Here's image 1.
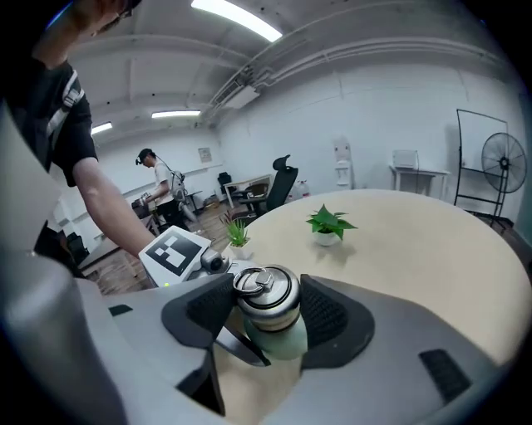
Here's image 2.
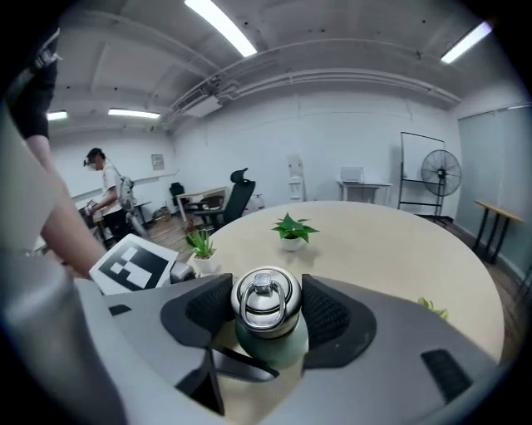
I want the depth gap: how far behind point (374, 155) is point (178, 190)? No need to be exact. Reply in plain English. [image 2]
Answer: Point (178, 190) is farther from the camera than point (374, 155) by 1.9 metres.
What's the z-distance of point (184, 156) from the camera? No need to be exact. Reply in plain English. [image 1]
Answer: The camera is separated from point (184, 156) by 3.4 metres.
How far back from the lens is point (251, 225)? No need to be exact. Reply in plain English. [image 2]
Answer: The estimated depth of point (251, 225) from the camera is 0.5 metres.
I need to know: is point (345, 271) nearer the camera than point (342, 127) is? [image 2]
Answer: Yes.
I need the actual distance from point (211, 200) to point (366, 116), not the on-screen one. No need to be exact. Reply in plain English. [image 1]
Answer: The segment joining point (211, 200) and point (366, 116) has a length of 4.8 metres.
